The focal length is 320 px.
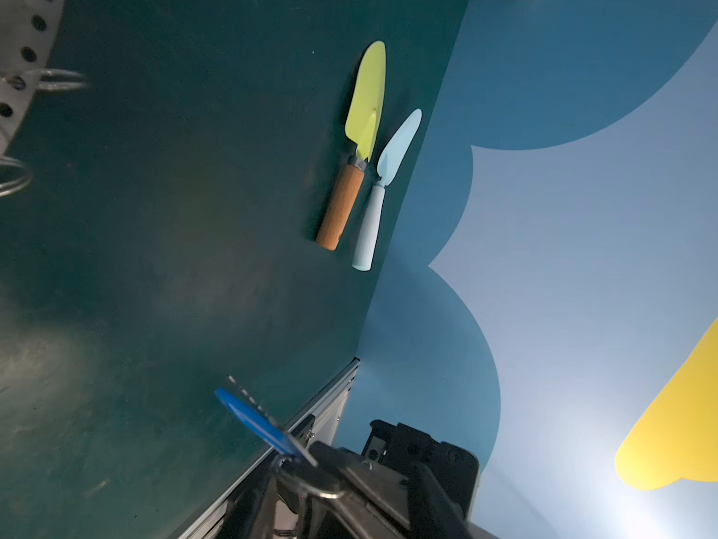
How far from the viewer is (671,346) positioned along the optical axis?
20.47 inches

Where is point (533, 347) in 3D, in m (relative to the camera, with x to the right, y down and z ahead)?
(0.318, 0.135, 0.585)

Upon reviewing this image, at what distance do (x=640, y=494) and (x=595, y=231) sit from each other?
17.37 inches

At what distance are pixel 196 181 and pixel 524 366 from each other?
0.615 m

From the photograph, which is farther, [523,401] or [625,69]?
[523,401]

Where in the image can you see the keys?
[257,422]

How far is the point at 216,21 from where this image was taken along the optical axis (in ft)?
0.533

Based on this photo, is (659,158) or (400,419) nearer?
(659,158)

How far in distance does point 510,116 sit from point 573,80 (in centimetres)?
9.0

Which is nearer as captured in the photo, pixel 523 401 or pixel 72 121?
pixel 72 121

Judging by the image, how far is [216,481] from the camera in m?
0.309

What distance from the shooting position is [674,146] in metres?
0.499

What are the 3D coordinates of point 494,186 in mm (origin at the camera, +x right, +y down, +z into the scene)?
(235, -131, 579)

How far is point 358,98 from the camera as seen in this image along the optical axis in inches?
11.72

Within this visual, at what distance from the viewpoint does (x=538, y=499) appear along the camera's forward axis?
1.999 feet

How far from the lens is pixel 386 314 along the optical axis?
0.669 m

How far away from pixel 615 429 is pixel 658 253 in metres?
0.284

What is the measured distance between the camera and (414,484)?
0.269 feet
